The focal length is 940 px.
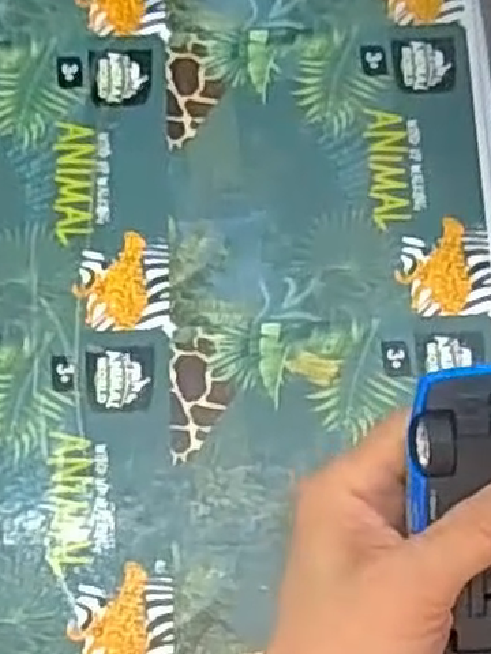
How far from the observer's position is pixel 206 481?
387 millimetres

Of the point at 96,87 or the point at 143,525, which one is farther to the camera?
the point at 96,87

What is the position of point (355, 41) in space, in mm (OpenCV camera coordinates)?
(52, -133, 455)

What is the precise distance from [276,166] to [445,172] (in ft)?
0.25

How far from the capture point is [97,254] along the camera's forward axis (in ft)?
1.40

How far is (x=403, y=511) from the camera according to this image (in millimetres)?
323

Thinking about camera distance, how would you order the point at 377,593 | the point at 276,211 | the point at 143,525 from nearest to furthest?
the point at 377,593
the point at 143,525
the point at 276,211

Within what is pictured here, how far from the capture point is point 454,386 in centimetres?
30.4

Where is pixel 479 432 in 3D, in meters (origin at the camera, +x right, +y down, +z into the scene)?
(0.077, 0.035, 0.305)

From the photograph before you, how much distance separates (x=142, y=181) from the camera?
43.6 centimetres

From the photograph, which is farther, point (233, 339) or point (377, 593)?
point (233, 339)

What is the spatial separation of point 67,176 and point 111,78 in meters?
0.05

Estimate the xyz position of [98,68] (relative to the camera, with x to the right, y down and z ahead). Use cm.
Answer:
(-6.7, -11.8, 45.6)

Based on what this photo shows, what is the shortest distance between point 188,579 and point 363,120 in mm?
221

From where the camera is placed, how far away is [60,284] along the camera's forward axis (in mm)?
421

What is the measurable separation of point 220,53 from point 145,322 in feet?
0.45

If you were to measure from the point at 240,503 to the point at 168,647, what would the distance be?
64 mm

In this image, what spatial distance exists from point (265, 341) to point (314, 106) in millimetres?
116

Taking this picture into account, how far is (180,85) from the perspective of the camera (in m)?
0.45

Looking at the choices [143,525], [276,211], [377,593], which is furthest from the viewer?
[276,211]

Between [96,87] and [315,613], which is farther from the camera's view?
[96,87]

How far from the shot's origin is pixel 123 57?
45.8 cm

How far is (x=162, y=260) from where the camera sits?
423mm
